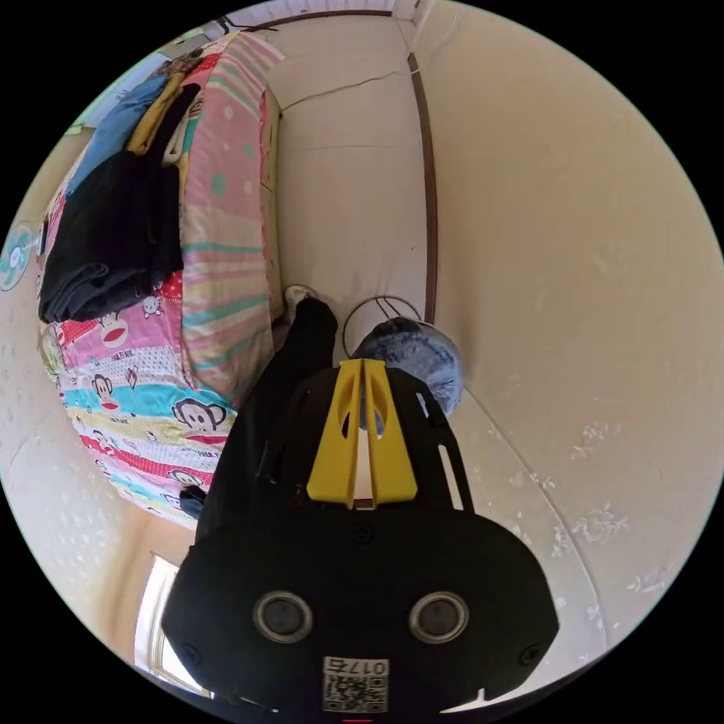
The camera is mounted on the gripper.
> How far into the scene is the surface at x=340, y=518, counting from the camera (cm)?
4.6 cm, roughly.
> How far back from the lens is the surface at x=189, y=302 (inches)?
Around 12.9 in.
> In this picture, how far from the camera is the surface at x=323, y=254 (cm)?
That's 79.1 cm.
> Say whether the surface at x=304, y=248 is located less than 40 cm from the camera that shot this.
no
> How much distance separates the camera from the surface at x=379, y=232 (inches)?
About 30.4 in.
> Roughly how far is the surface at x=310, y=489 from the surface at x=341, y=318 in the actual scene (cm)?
89.8 cm or so.
